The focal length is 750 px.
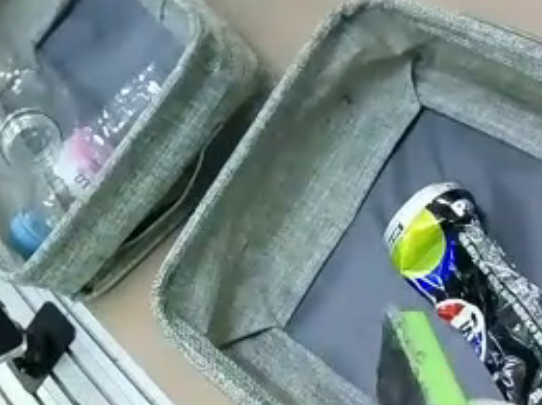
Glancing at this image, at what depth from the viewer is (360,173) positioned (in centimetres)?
45.7

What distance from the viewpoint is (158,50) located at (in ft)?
1.906

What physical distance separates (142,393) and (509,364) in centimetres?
39.7

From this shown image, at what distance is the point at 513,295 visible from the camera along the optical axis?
344 mm

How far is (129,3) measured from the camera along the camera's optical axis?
0.614m

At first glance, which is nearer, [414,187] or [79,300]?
[414,187]

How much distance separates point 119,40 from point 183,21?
0.070m

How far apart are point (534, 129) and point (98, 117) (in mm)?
325

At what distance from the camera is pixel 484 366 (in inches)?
15.33

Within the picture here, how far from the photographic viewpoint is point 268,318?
45.2 centimetres

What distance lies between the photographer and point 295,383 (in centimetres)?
43.3

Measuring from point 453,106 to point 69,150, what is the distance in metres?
0.270

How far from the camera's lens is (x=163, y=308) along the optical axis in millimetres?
407

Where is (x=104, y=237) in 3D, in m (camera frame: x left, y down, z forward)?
(0.107, 0.024, 0.480)

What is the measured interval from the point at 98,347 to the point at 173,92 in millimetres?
338

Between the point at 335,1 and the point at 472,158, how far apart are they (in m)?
0.163

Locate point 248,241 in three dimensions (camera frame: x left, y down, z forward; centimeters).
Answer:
(1.3, 2.3, 44.8)

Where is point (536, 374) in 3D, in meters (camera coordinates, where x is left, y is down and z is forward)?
(-0.123, 0.079, 0.328)

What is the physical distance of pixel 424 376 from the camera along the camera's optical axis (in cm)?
11.9
